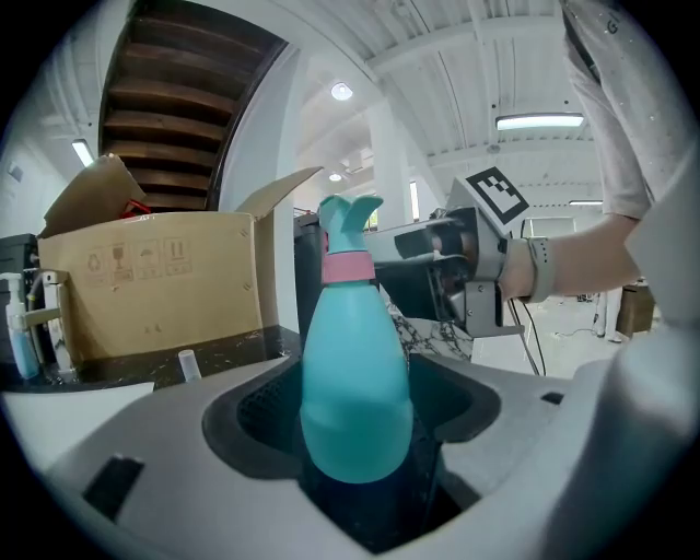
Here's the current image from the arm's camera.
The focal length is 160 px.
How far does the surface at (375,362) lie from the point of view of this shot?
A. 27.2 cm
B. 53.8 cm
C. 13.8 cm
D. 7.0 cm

D

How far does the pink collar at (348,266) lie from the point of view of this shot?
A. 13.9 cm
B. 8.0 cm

B

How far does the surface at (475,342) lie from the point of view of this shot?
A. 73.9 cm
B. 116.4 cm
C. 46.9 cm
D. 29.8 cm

C

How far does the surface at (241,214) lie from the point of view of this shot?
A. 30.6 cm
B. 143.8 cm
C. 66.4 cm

A

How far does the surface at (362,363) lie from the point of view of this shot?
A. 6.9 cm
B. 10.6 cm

A

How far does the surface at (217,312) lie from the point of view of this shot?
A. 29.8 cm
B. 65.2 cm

A

